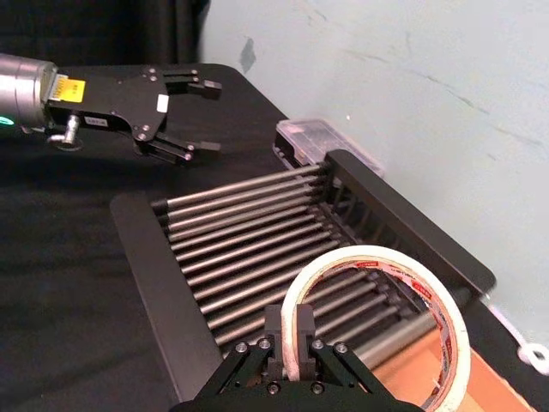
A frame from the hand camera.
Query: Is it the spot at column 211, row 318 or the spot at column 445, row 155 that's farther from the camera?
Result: the spot at column 445, row 155
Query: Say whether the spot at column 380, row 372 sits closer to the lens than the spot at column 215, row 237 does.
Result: yes
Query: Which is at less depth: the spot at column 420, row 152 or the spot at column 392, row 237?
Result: the spot at column 392, row 237
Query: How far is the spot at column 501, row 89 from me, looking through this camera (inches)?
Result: about 12.3 inches
